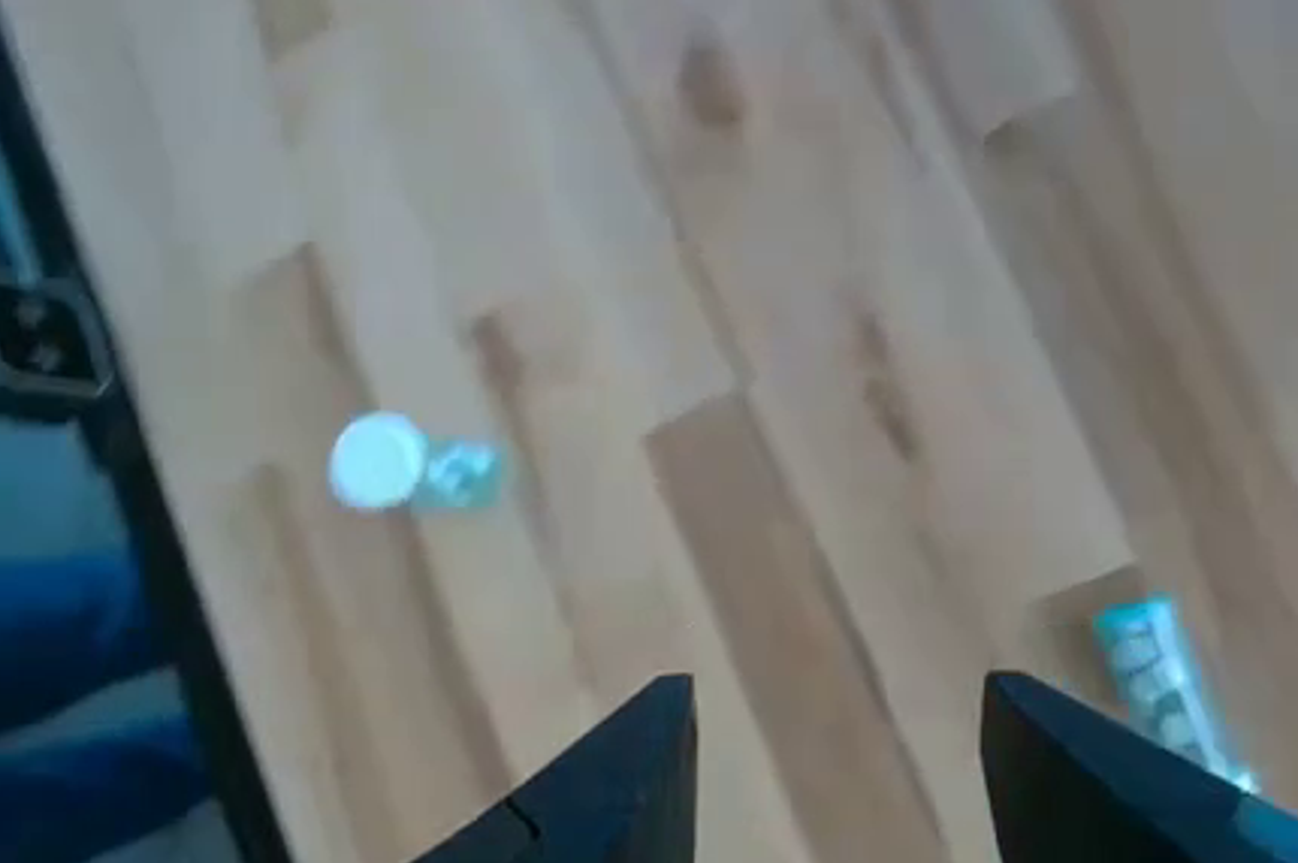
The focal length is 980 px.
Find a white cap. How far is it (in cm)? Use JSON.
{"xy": [375, 466], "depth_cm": 28.7}
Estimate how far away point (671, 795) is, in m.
0.085
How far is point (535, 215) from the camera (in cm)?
34.3
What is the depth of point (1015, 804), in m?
0.096
